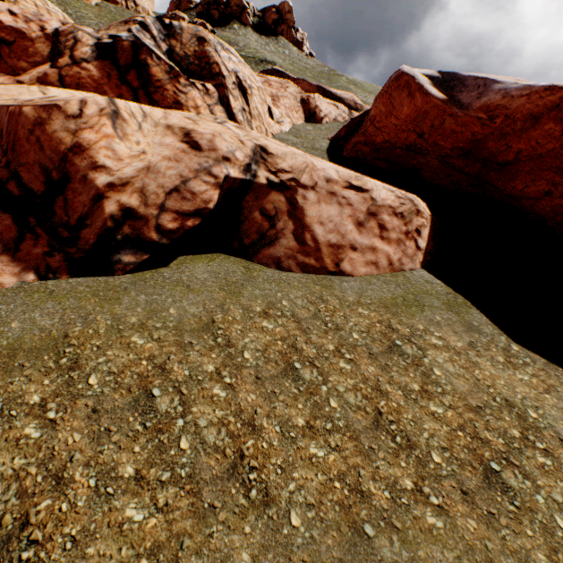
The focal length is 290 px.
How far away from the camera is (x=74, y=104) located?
7.36 m

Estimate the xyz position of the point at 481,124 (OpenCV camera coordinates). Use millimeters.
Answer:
(9913, -7751, 14049)

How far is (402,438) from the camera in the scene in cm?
576

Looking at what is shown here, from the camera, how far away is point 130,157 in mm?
7734

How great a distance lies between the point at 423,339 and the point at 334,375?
10.1ft

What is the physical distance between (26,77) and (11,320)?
15.1 m

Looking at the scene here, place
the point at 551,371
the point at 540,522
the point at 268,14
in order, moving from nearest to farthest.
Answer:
the point at 540,522
the point at 551,371
the point at 268,14

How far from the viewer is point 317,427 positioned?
18.5 ft

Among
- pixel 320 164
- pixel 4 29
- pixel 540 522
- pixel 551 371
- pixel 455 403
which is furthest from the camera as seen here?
pixel 4 29

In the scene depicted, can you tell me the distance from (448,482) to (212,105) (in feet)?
66.6

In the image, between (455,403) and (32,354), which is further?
(455,403)

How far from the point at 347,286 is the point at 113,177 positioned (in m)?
7.29

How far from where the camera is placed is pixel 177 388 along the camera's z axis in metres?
5.69

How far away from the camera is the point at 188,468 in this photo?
473 centimetres

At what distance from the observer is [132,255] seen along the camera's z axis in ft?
25.1

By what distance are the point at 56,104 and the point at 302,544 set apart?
1067cm

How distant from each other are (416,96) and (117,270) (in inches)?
684

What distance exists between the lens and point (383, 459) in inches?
212

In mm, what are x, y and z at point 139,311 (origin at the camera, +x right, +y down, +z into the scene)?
(-3374, 719, 6819)

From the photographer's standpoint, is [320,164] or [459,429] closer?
[459,429]

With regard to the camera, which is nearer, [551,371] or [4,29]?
[551,371]

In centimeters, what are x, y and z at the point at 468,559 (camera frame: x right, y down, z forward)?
(290, 431, 444)

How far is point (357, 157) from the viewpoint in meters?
20.1
